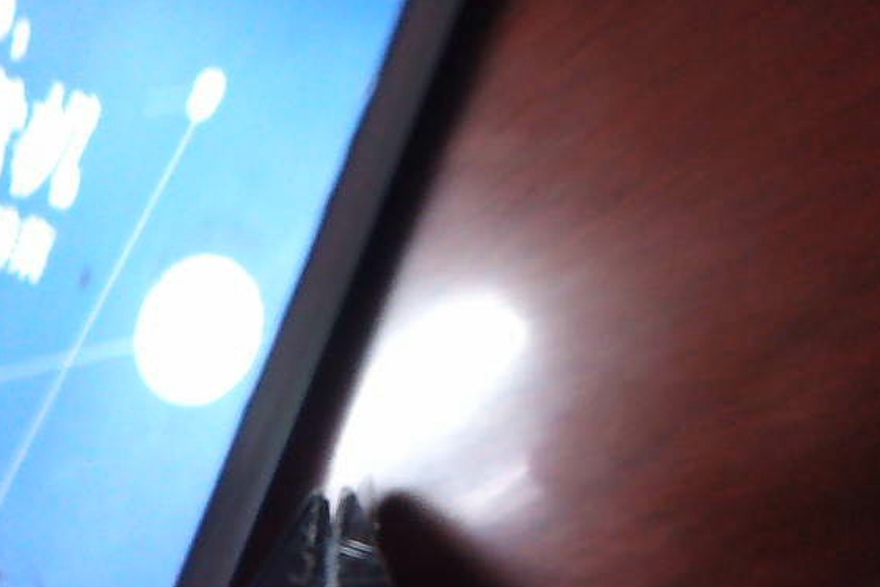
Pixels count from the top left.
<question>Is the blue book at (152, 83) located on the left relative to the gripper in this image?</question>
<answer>Yes.</answer>
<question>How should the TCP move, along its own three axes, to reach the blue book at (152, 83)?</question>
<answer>Left: 3.4 cm, up: 3.9 cm, forward: 5.7 cm.</answer>
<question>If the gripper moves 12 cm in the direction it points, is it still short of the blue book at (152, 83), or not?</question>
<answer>No.</answer>
